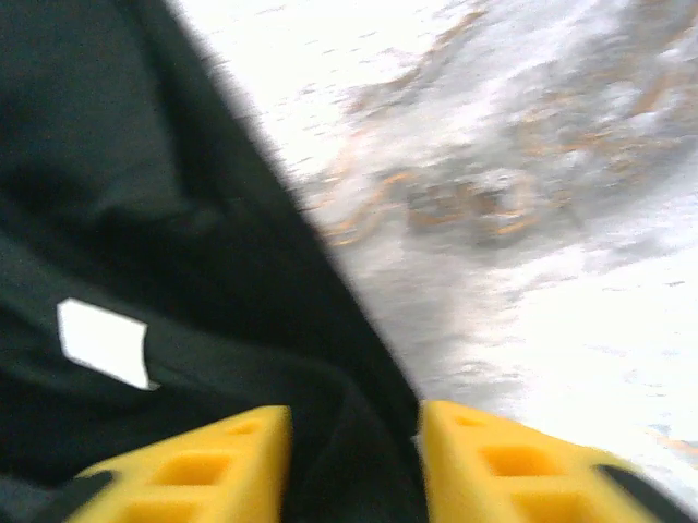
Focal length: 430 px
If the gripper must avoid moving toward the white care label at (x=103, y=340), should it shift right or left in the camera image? right
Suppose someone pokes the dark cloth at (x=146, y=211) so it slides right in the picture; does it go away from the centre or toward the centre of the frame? toward the centre
